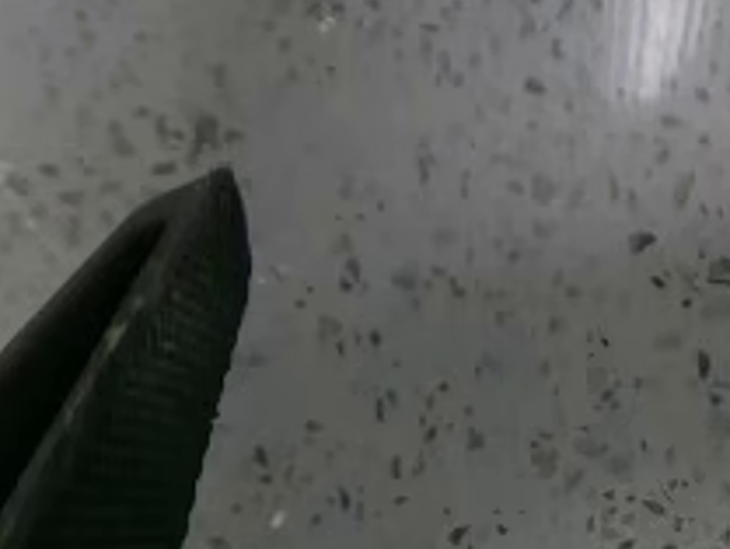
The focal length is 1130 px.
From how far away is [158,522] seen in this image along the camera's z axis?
10.2 centimetres

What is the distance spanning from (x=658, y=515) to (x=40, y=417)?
110 mm

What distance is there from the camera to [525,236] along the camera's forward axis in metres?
0.181

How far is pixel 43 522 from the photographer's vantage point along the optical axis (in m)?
0.082

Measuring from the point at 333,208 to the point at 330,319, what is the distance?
0.060 ft

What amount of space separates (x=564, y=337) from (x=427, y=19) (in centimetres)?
5.7

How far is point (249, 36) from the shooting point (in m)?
0.193

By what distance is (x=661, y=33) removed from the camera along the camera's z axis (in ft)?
0.592

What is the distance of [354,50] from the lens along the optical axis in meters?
0.190

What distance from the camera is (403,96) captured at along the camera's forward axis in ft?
0.615

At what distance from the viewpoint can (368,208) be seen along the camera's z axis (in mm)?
186

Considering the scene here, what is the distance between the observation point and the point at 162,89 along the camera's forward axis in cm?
19.5

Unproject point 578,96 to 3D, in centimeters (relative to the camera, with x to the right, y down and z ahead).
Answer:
(3.5, -2.9, 18.2)

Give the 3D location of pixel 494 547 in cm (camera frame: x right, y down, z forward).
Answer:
(2.1, 4.3, 17.6)

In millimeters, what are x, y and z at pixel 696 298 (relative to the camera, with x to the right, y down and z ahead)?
(53, 4, 174)
